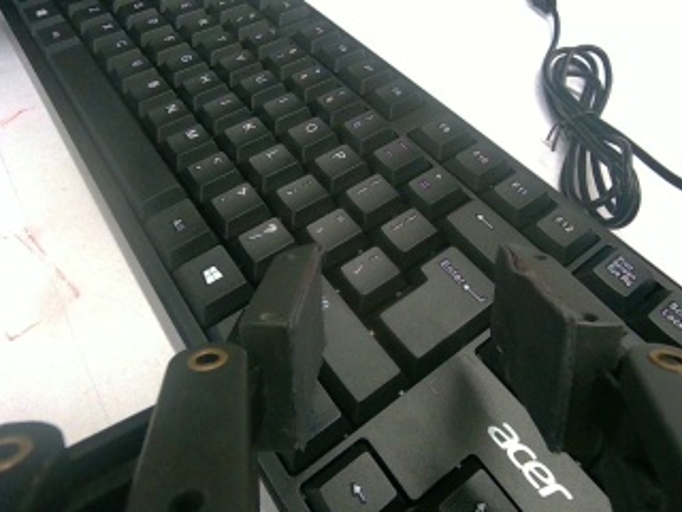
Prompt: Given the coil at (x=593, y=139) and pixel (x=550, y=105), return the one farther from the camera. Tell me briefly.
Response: I'd go with pixel (x=550, y=105).

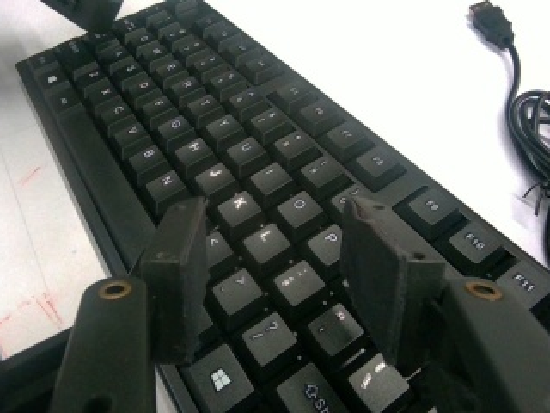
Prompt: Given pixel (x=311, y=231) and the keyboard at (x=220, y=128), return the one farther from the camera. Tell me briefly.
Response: I'd go with the keyboard at (x=220, y=128).

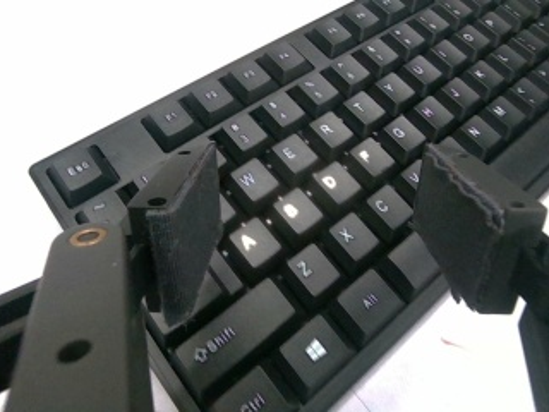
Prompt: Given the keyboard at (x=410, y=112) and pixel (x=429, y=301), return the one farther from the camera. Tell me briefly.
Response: I'd go with the keyboard at (x=410, y=112).

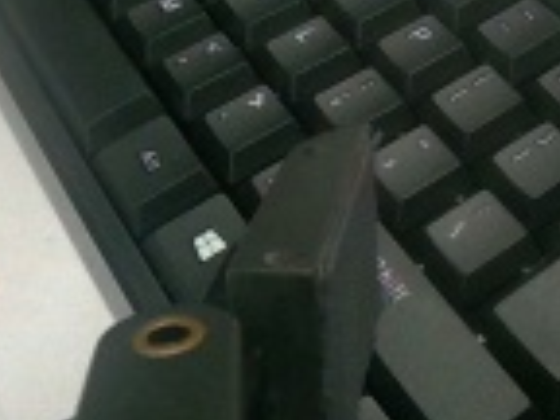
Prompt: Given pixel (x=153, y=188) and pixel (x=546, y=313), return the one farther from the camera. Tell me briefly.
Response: I'd go with pixel (x=153, y=188).

